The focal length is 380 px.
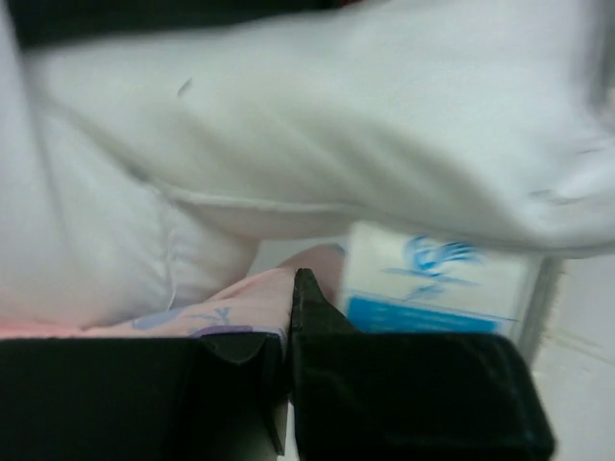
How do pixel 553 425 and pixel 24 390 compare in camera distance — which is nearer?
pixel 24 390

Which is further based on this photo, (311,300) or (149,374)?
(311,300)

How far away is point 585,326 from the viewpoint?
14.68 inches

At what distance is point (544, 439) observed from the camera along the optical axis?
3.0cm

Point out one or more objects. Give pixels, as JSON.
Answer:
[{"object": "tag", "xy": [432, 279]}]

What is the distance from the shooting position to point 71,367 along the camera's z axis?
0.03 m

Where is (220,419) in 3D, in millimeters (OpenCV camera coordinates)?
(-10, 21, 43)

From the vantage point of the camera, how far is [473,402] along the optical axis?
31 millimetres

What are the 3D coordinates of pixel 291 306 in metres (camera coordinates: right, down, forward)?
(-0.005, 0.019, 0.103)

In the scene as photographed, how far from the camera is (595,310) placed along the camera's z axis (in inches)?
14.82

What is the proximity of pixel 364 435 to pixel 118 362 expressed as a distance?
0.02m

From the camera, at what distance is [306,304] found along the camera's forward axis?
0.340 ft

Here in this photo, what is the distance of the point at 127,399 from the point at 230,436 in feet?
0.07

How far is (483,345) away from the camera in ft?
0.12

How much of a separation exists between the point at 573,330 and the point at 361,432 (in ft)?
1.42

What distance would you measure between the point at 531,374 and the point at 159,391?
16.21 inches

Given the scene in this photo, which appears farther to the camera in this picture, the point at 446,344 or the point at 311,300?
the point at 311,300

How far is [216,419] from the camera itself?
1.61 inches
